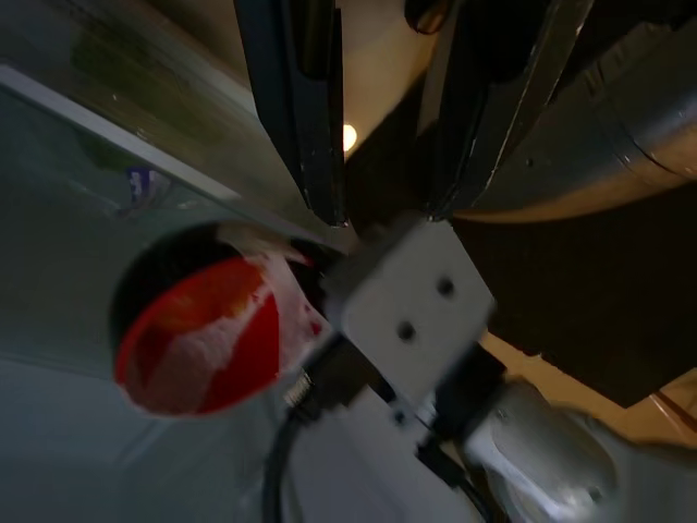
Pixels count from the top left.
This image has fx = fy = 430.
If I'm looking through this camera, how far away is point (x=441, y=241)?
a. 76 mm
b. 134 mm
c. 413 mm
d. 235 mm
b. 134 mm
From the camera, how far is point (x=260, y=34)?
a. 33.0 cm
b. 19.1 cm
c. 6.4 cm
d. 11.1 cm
c. 6.4 cm
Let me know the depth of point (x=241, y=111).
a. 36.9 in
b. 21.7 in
b. 21.7 in
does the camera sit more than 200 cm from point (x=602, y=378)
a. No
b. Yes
a. No
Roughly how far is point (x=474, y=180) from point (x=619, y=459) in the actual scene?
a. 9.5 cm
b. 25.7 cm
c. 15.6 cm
c. 15.6 cm
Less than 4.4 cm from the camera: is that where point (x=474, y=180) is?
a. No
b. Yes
a. No
